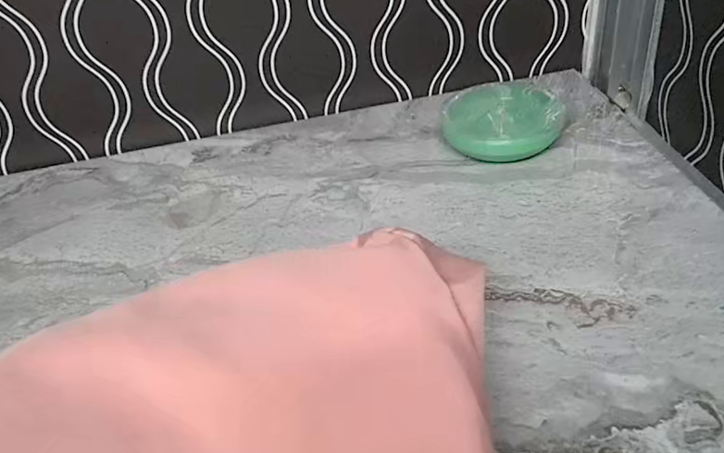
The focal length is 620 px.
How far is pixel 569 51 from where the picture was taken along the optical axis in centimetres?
48.6

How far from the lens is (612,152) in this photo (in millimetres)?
362

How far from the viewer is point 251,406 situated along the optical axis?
20.1cm

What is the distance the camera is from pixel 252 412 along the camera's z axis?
20.0cm

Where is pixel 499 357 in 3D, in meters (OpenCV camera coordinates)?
(0.057, 0.051, 0.252)

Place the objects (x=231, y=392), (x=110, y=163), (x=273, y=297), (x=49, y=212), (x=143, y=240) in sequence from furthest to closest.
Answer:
(x=110, y=163), (x=49, y=212), (x=143, y=240), (x=273, y=297), (x=231, y=392)

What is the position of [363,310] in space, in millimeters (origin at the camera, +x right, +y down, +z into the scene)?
(0, 29, 217)

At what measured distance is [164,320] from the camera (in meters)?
0.23

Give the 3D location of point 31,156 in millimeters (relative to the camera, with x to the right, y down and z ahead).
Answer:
(-236, -45, 463)

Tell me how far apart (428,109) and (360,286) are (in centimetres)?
23.2

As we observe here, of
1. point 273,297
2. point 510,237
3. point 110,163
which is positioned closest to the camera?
point 273,297

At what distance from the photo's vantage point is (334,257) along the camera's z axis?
0.775ft

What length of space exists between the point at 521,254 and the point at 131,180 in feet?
0.81

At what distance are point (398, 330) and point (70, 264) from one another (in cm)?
21.1

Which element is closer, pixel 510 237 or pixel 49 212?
pixel 510 237

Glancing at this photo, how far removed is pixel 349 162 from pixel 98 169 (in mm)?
166

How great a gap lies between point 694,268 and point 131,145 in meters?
0.38

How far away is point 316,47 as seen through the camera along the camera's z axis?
1.499 feet

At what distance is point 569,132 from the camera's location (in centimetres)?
38.5

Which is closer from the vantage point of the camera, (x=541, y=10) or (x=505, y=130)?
(x=505, y=130)

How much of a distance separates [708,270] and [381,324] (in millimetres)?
165

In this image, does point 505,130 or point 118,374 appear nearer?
point 118,374

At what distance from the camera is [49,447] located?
0.20 meters
